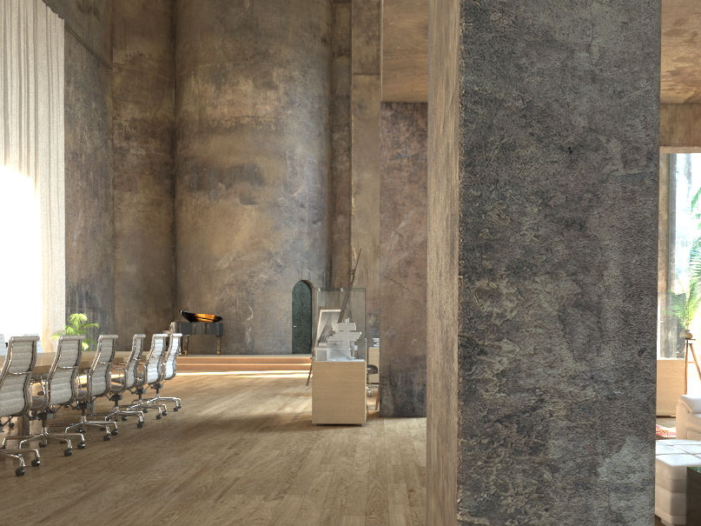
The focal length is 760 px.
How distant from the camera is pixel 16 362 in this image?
18.8ft

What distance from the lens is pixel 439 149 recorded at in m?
2.28

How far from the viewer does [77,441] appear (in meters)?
7.29

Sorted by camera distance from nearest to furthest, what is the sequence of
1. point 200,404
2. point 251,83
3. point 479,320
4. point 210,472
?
point 479,320
point 210,472
point 200,404
point 251,83

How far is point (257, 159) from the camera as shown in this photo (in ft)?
76.5

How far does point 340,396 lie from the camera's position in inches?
330

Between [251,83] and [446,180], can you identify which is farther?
[251,83]

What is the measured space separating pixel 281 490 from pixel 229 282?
1835 centimetres

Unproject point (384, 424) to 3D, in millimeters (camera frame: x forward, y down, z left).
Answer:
(8524, 1832, -383)

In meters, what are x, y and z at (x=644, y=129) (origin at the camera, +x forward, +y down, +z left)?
(1.71, -0.29, -0.65)

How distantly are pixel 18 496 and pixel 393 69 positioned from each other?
5678 millimetres

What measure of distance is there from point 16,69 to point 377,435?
44.2 feet

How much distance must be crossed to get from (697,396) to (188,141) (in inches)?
784

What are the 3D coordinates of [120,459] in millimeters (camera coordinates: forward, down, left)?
(6237, 1619, 1902)

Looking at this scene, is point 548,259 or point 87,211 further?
point 87,211

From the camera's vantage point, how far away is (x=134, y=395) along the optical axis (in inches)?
492

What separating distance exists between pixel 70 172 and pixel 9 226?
166 inches

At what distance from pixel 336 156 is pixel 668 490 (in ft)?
71.7

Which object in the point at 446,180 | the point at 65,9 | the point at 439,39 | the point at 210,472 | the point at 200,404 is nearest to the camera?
the point at 446,180

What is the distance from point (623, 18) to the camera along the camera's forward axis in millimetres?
1737

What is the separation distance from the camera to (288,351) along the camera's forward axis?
75.8 ft

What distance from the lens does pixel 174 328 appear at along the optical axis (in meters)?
21.2

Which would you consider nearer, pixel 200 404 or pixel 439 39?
pixel 439 39
